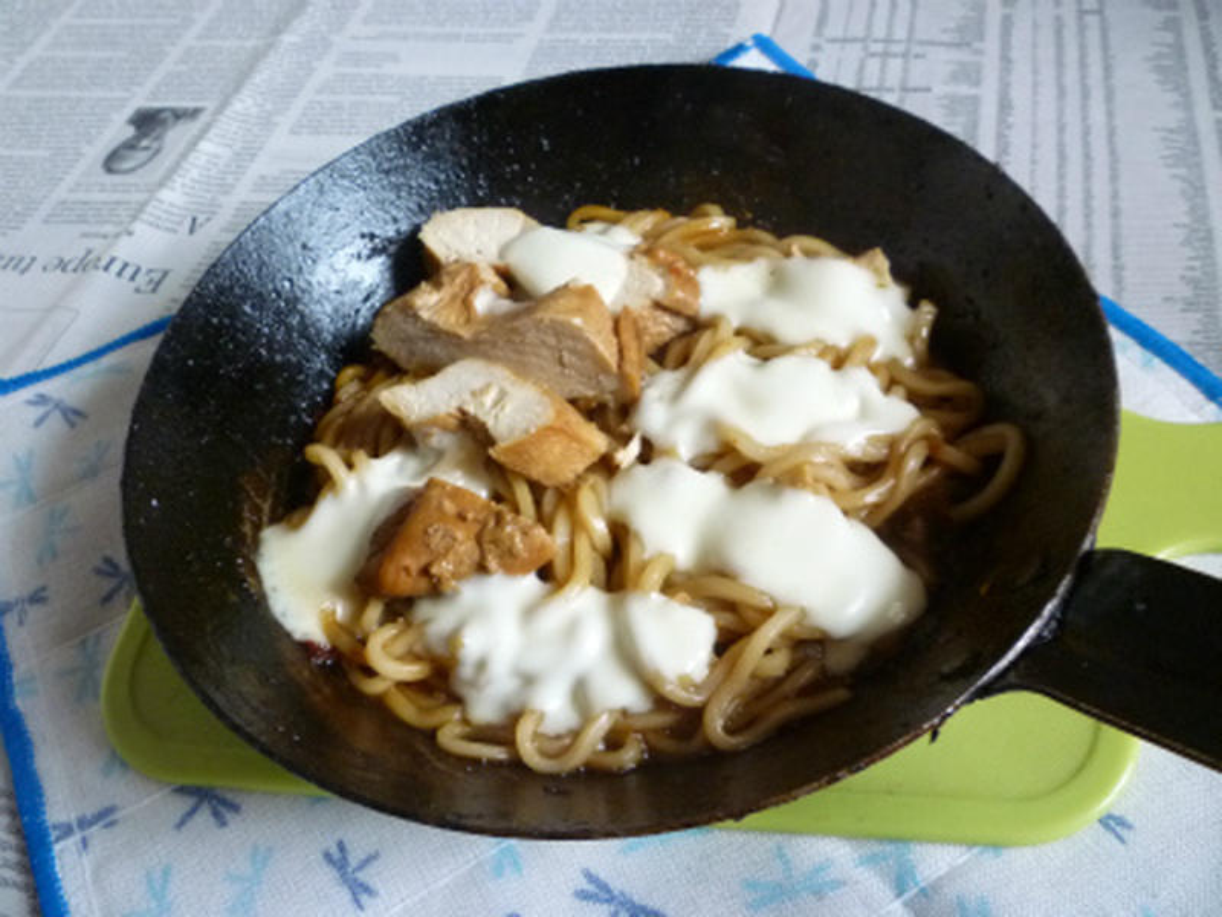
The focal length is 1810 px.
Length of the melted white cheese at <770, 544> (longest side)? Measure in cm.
around 7.3 centimeters
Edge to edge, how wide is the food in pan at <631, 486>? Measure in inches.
My estimate is 6.6 inches.
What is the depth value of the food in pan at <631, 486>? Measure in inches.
16.0 inches.
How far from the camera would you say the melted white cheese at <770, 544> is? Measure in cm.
38.9 centimeters, roughly.
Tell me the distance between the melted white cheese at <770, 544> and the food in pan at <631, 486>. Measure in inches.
They're about 1.4 inches apart.
